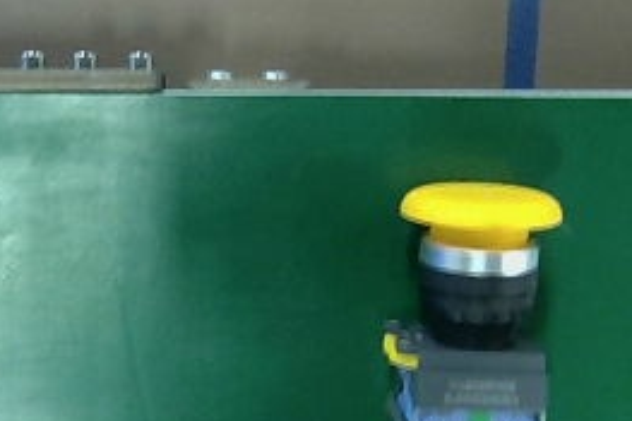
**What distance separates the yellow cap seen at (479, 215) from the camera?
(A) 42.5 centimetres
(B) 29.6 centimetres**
B

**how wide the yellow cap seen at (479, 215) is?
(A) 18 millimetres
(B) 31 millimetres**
A

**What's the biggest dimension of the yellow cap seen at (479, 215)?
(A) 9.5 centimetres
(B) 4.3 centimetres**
B

